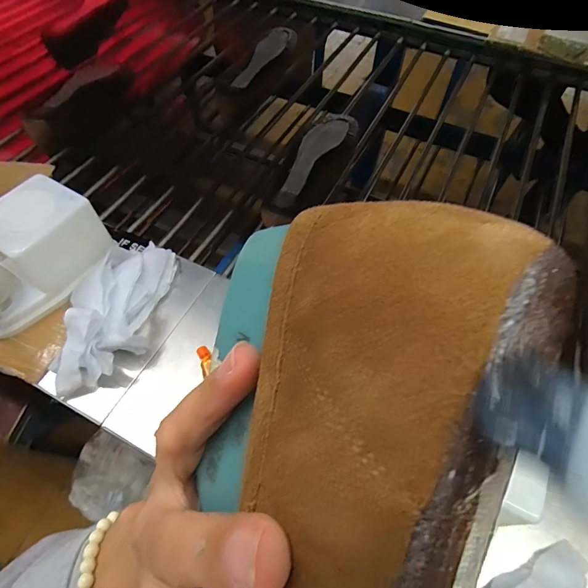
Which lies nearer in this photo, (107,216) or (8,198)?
(8,198)

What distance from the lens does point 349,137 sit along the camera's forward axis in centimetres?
68.3

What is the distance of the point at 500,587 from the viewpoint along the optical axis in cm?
34.2

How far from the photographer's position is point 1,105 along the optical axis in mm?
893

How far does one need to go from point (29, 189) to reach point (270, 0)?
1.010 m

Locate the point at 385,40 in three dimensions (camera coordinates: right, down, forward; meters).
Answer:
(0.246, -0.683, 1.018)

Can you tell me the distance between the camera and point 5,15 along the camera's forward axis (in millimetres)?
1016

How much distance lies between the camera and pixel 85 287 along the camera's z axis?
0.491 metres

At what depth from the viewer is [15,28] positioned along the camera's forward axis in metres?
1.001

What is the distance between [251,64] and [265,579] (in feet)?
2.987

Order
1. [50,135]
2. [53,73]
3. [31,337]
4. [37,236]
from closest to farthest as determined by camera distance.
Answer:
[37,236] → [31,337] → [50,135] → [53,73]

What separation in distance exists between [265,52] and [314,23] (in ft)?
1.306

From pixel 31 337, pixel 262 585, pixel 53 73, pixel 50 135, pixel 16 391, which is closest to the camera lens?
pixel 262 585

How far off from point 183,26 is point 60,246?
3.099 ft

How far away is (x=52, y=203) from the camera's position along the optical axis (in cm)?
45.6

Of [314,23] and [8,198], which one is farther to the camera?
[314,23]

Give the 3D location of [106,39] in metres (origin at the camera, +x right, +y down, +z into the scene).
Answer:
(-0.497, -0.675, 1.001)

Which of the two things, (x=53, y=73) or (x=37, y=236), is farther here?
(x=53, y=73)

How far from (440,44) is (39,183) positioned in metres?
1.002

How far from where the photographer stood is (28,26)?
102.4cm

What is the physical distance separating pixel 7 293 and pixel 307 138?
511 millimetres

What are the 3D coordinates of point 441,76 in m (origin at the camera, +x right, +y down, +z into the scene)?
(0.401, -0.593, 1.032)

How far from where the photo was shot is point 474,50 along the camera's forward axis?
95.5 centimetres
